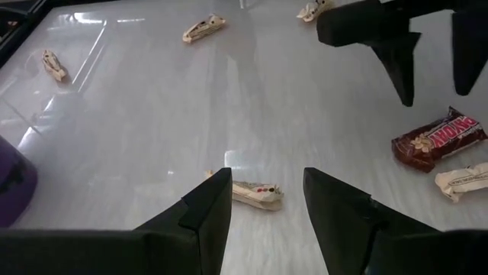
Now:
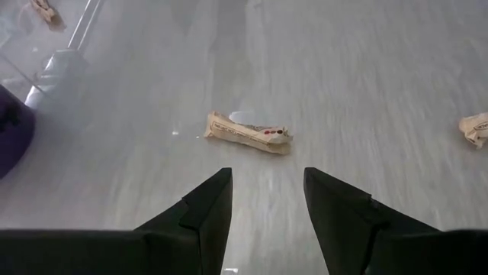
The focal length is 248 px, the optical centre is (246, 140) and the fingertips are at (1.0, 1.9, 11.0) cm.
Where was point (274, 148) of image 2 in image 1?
[266, 205]
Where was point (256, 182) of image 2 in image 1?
[250, 239]
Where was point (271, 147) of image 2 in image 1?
[264, 204]
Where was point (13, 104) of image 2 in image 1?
[19, 163]
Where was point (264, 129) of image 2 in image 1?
[256, 187]
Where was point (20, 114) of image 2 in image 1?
[25, 172]
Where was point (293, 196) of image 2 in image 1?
[285, 251]
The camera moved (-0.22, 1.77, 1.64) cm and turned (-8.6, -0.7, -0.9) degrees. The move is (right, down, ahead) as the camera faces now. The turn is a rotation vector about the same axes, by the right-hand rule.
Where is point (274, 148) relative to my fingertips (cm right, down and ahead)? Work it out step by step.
In image 1: (266, 205)
Lens distortion: small
Without the rotation = (266, 205) rotated by (8.6, 0.7, 0.9) degrees = (268, 167)
Disparity in y = 167 - 148 = 19 px
Pixels from centre = 167 - 140 = 27 px
Depth = (focal length · move down - pixels from centre · move ahead) / disparity = (248 · 1.77 - 27 · 1.64) / 19 = (438.96 - 44.28) / 19 = 394.68 / 19 = 20.8 cm
Right of the camera = (x - centre x) · depth / focal length = (274 - 246) · 20.8 / 248 = 2.3 cm
Down from the camera = (y - centre y) · depth / focal length = (148 - 140) · 20.8 / 248 = 0.7 cm
Offset = (right, down, depth) - fingertips = (2.3, 0.7, 20.8) - (1.0, 1.9, 11.0) = (1.3, -1.2, 9.8) cm
Would the fingertips close on that exact spot? no
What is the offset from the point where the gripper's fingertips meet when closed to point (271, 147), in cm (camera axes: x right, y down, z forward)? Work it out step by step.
In image 1: (264, 204)
Lens distortion: small
Without the rotation = (264, 204) rotated by (8.6, 0.7, 0.9) degrees = (266, 166)
Disparity in y = 166 - 147 = 19 px
Pixels from centre = 166 - 140 = 26 px
Depth = (focal length · move down - pixels from centre · move ahead) / disparity = (248 · 1.77 - 26 · 1.64) / 19 = (438.96 - 42.64) / 19 = 396.32 / 19 = 20.9 cm
Right of the camera = (x - centre x) · depth / focal length = (271 - 246) · 20.9 / 248 = 2.1 cm
Down from the camera = (y - centre y) · depth / focal length = (147 - 140) · 20.9 / 248 = 0.6 cm
Offset = (right, down, depth) - fingertips = (2.1, 0.6, 20.9) - (1.0, 1.9, 11.0) = (1.1, -1.3, 9.9) cm
Would the fingertips close on that exact spot? no
